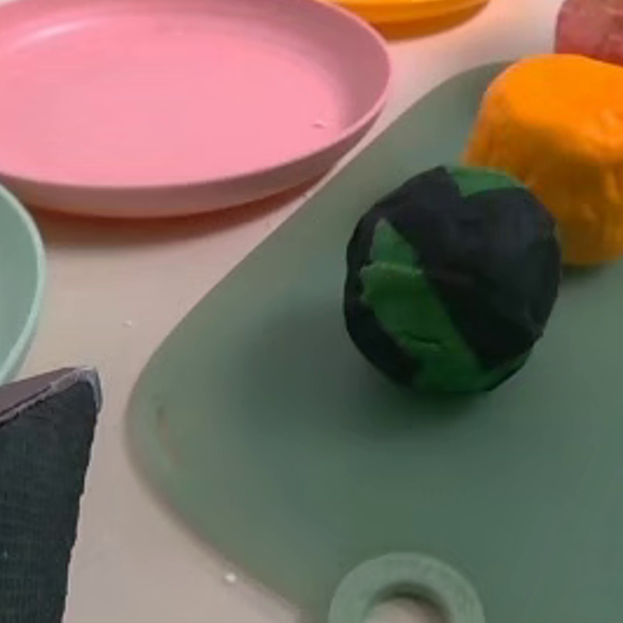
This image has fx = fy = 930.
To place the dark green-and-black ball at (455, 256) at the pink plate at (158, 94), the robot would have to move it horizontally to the left in the image.
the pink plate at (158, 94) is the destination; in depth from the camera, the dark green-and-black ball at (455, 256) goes farther
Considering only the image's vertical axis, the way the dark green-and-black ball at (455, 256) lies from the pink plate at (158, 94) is down.
